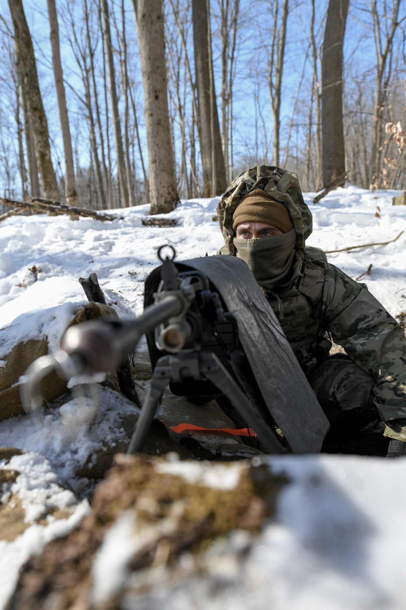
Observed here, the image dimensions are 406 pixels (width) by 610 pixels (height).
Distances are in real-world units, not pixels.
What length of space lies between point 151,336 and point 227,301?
40cm

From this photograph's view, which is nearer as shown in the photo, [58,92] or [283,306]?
[283,306]

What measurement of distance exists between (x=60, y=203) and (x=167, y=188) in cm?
193

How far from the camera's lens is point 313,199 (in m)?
7.55

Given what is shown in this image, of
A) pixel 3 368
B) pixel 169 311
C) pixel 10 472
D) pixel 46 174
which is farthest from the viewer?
pixel 46 174

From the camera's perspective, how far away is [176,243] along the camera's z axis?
17.1 ft

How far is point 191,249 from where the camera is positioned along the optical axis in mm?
4922

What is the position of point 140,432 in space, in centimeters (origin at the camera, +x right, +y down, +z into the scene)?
(-18, 36, 106)

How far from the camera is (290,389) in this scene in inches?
60.4

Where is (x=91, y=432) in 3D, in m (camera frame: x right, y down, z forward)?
(-0.44, 0.50, 1.47)

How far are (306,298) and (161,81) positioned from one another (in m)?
5.74

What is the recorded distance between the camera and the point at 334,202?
7504 mm

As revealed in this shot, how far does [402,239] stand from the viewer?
4.54 m

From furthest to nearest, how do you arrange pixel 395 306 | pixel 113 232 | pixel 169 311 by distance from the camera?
pixel 113 232 → pixel 395 306 → pixel 169 311

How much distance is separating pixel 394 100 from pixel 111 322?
26665 mm

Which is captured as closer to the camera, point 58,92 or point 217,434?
point 217,434

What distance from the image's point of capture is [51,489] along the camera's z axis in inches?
48.5

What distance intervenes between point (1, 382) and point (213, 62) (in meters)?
12.8

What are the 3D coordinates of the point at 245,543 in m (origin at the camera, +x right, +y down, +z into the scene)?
(0.07, 0.40, 0.63)

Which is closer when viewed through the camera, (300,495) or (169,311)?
(300,495)

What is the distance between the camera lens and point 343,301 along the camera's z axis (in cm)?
215

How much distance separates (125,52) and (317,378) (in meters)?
18.2

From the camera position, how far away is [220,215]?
2.42 metres
